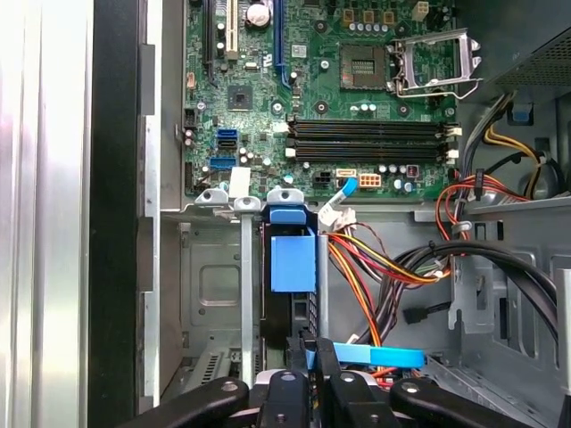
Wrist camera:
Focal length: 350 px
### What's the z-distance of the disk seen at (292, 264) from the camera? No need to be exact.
Roughly 17 cm from the viewpoint.

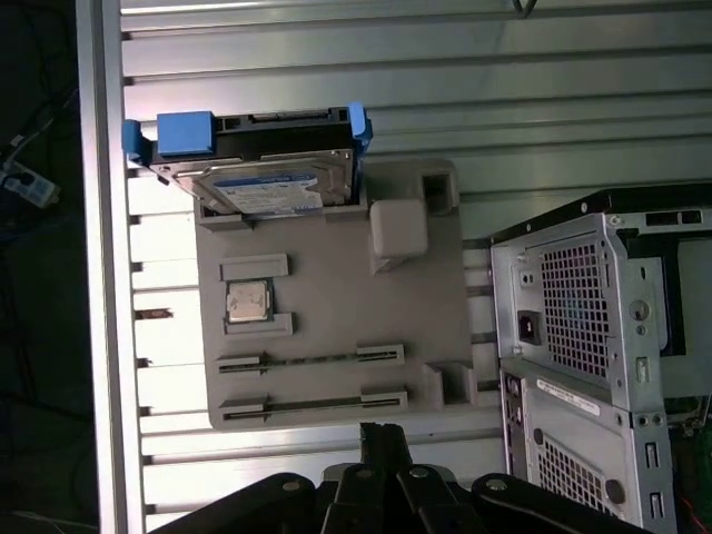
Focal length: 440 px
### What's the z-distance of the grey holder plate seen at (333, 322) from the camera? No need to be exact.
Roughly 36 cm from the viewpoint.

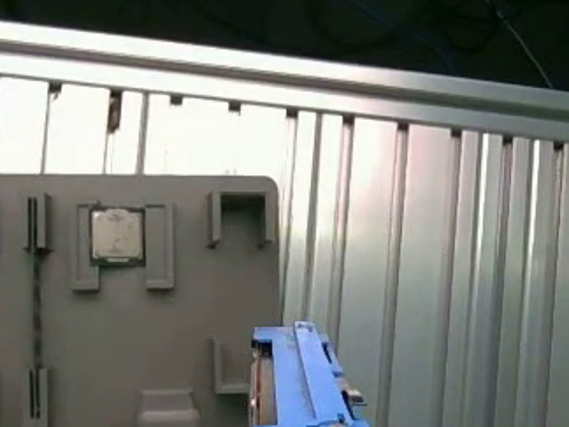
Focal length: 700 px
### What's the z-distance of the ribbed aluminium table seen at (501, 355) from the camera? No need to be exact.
Roughly 49 cm from the viewpoint.

